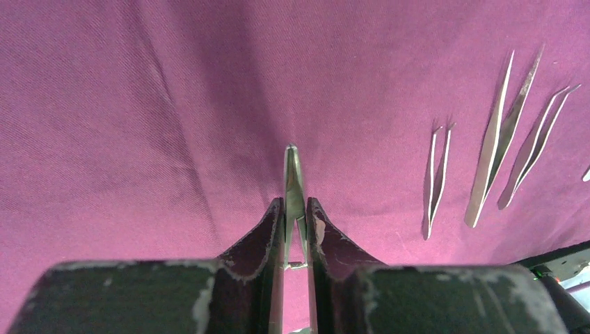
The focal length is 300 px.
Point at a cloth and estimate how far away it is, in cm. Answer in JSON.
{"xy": [163, 93], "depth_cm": 11.3}
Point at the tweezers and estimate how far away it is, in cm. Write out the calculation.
Location: (533, 146)
Edge pixels: (498, 206), (567, 86)
Size in pixels = sqrt((567 - 498)^2 + (206 - 86)^2) = 138 px
True size: about 9.4 cm
Distance = focal length * true size / size in pixels = 300 * 9.4 / 138 = 20.4 cm
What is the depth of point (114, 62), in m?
0.10
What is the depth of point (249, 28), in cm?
10.8
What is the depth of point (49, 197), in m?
0.13
